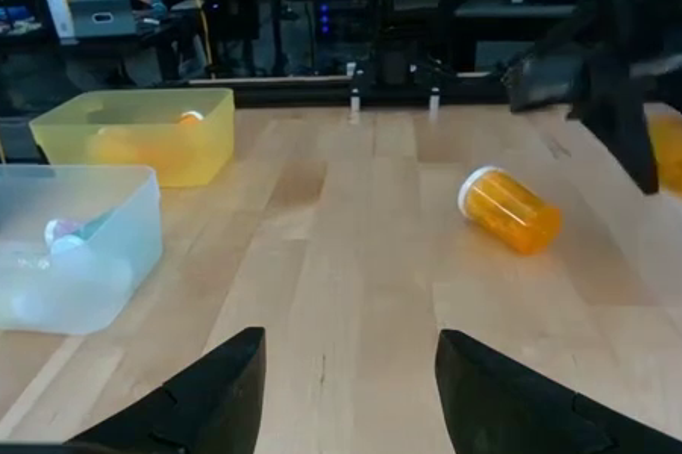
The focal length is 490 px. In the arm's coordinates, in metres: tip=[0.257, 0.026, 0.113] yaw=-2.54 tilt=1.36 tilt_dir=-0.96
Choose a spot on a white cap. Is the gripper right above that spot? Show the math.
White cap: pixel (461, 200)
Going straight down, the gripper lands: below the image
Error right in the image ~ 0.108 m
Error up in the image ~ 0.279 m
Image right, in the arm's axes = (cos(yaw), sin(yaw)) = (cos(-2.54), sin(-2.54)) = (-0.824, -0.566)
Image up, in the arm's axes = (-sin(yaw), cos(yaw)) = (0.566, -0.824)
Move = error right * image right + error up * image up = 0.108 * (-0.824, -0.566) + 0.279 * (0.566, -0.824) = (0.069, -0.291) m
New position = tip + move = (0.257, 0.026) + (0.069, -0.291) = (0.326, -0.265) m
Distance to move = sqrt(0.069**2 + (-0.291)**2) = 0.299 m
Lined up (within 0.02 m)? 0.299 >= 0.02, so no
